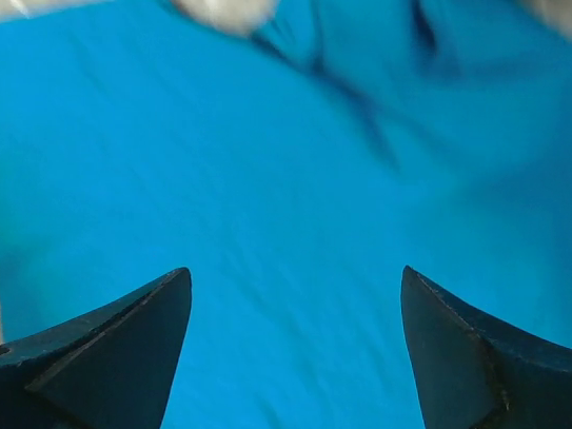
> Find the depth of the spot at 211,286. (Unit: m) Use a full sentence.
The spot at 211,286 sits 0.367 m from the camera.
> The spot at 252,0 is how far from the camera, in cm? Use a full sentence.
In camera coordinates, the spot at 252,0 has a depth of 32.0 cm.
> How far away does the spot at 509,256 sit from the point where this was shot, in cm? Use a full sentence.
Along the camera's viewing axis, the spot at 509,256 is 26.5 cm out.
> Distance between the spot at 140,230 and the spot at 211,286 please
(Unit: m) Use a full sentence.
A string stretched from the spot at 140,230 to the spot at 211,286 would measure 0.089 m.
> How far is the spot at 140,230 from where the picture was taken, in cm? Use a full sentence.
From the viewpoint of this photo, the spot at 140,230 is 39.3 cm away.
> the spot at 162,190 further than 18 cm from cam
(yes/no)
yes
